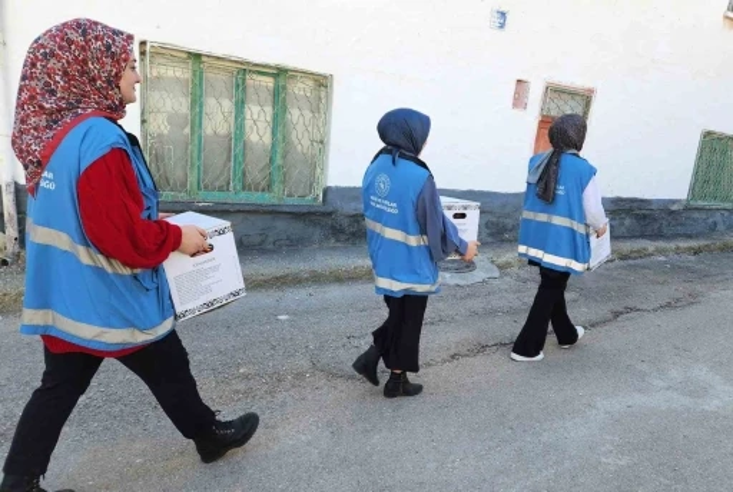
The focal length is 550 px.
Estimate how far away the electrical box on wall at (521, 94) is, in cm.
646.9
